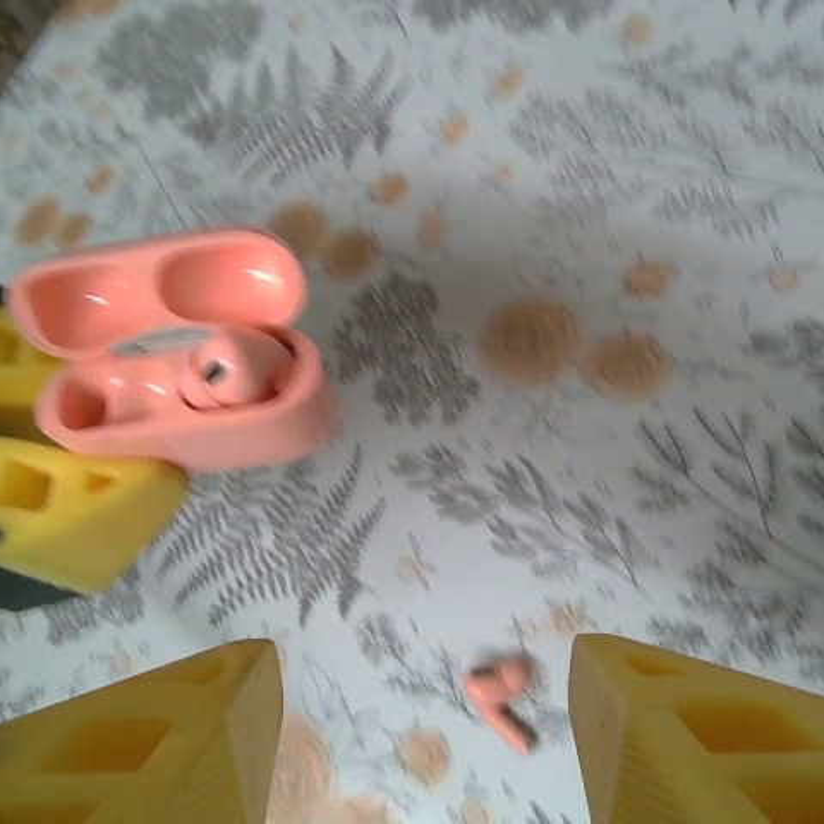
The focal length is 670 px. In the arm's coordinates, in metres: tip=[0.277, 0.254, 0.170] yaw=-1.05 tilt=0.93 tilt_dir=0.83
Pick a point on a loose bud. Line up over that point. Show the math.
Loose bud: pixel (502, 696)
Where the gripper would land: (598, 694)
Error right in the image ≈ -0.032 m
Error up in the image ≈ 0.000 m
Image right, in the arm's axes = (cos(yaw), sin(yaw)) = (cos(-1.05), sin(-1.05)) = (0.498, -0.867)
Image up, in the arm's axes = (-sin(yaw), cos(yaw)) = (0.867, 0.498)
Move = error right × image right + error up × image up = -0.032 × (0.498, -0.867) + 0.000 × (0.867, 0.498) = (-0.016, 0.028) m
New position = tip + move = (0.277, 0.254) + (-0.016, 0.028) = (0.261, 0.282) m
Length of the move = √((-0.016)² + 0.028²) = 0.032 m
Lined up already (within 0.02 m)? 0.032 ≥ 0.02, so no
